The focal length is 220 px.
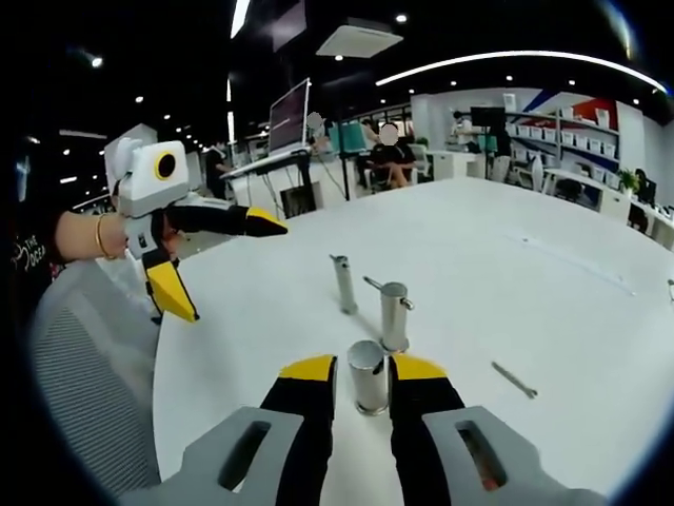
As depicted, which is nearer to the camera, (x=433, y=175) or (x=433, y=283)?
(x=433, y=283)

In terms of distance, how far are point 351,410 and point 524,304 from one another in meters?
0.213

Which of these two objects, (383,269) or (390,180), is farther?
(390,180)

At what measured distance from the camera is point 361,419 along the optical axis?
4.98 inches

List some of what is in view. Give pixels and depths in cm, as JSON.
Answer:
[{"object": "loose cotter pin", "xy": [512, 377], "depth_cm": 12.5}]

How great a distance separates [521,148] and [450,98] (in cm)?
218.0

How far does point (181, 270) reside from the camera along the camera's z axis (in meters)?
0.378

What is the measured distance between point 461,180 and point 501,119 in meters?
3.208

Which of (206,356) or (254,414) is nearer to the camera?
(254,414)

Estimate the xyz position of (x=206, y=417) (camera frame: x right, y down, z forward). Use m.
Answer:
(-0.120, 0.134, 0.119)

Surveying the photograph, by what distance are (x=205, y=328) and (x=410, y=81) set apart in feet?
20.229

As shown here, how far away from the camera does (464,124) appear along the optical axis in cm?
360.1

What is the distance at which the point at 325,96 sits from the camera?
5.061 feet

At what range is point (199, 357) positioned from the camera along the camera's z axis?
0.589ft

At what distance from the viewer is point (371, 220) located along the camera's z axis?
47.3 centimetres

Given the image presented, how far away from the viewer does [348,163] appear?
6.693 ft

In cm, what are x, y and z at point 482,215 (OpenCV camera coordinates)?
(30.2, -9.6, 44.2)

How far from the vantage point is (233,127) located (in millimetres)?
3838
